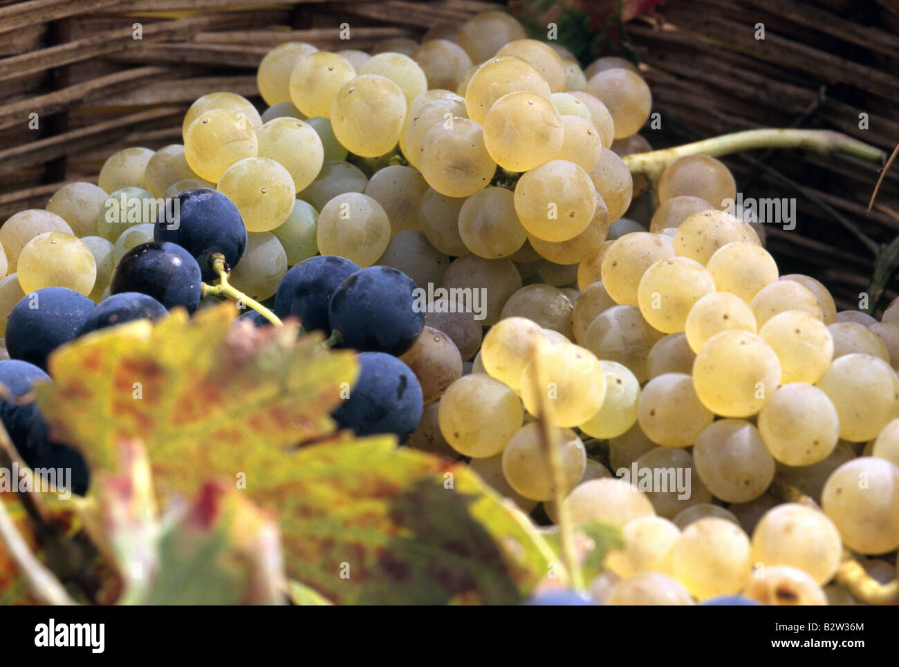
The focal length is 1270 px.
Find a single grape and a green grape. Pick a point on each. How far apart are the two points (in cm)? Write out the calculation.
Single grape: pixel (45, 323), depth ≈ 23.3 cm
Green grape: pixel (607, 502), depth ≈ 20.5 cm
Gap across the image ≈ 10.4 cm
Depth gap = 23.3 − 20.5 = 2.8 cm
Straight-line distance = √(gap across the image² + depth gap²) = √(10.4² + 2.8²) = 10.8 cm
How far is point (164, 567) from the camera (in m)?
0.15
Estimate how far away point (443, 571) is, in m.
0.17
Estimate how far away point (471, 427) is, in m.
0.23
